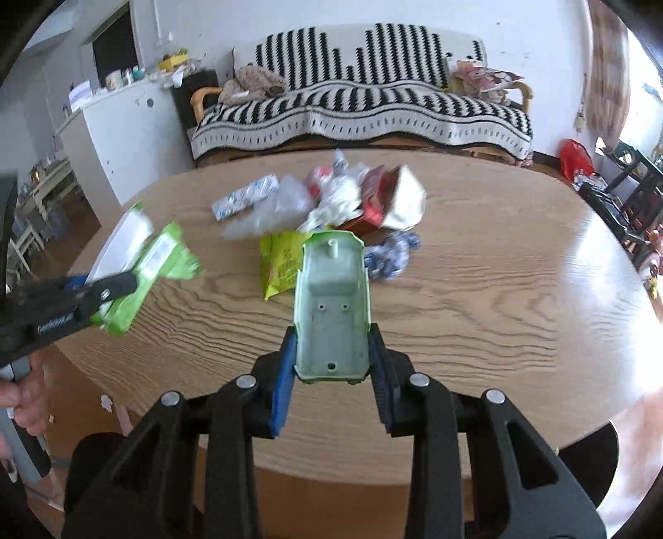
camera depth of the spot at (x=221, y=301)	259 millimeters
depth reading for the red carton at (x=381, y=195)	263 millimeters
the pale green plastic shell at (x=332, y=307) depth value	123 millimeters
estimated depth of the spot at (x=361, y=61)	1107 millimeters
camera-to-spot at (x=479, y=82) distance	841 millimeters
